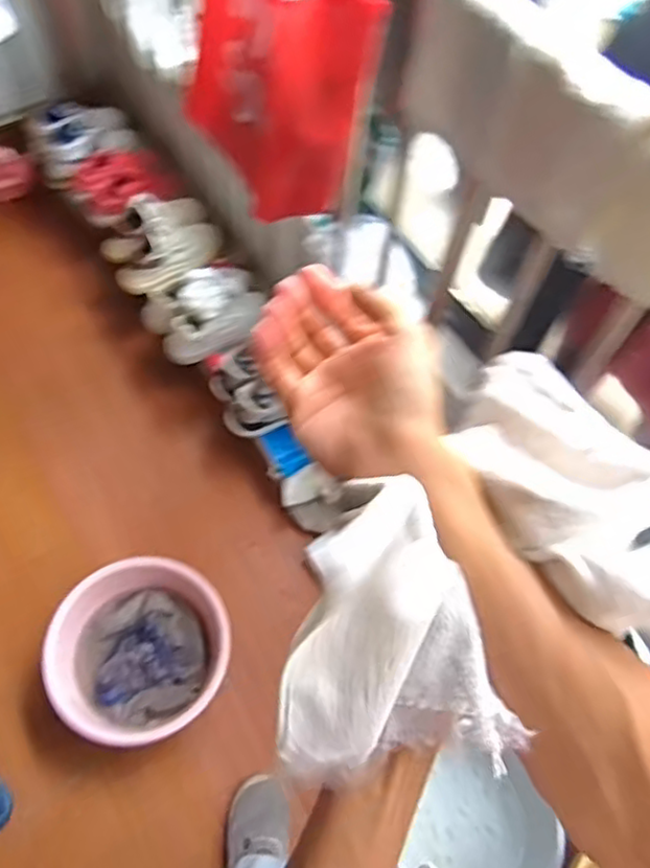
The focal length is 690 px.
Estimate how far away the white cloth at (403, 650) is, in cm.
32.2
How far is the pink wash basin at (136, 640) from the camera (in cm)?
139.9
